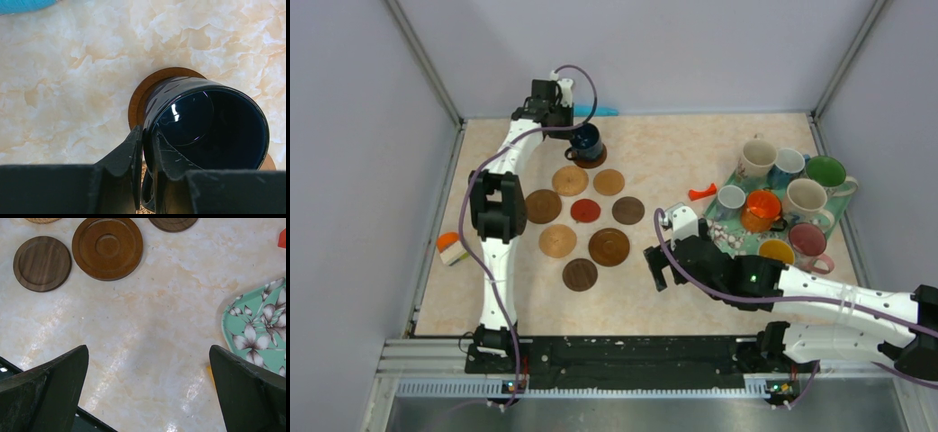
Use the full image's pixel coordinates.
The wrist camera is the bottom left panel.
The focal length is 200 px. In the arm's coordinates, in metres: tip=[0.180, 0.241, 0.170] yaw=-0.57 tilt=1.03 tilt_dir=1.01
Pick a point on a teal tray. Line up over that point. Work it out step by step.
Teal tray: at (274, 324)
Where the gripper would land: (151, 351)
Error right in the image ≈ 0.185 m
Error up in the image ≈ 0.040 m
Image right, in the arm's axes = (cos(yaw), sin(yaw)) = (cos(-0.57), sin(-0.57)) = (0.842, -0.540)
Image up, in the arm's axes = (-sin(yaw), cos(yaw)) = (0.540, 0.842)
Move = error right × image right + error up × image up = 0.185 × (0.842, -0.540) + 0.040 × (0.540, 0.842) = (0.177, -0.066) m
Target = tip + move = (0.180, 0.241) + (0.177, -0.066) = (0.357, 0.175) m
Distance to move = √(0.177² + (-0.066)²) = 0.189 m
Lined up already (within 0.02 m)? 0.189 ≥ 0.02, so no
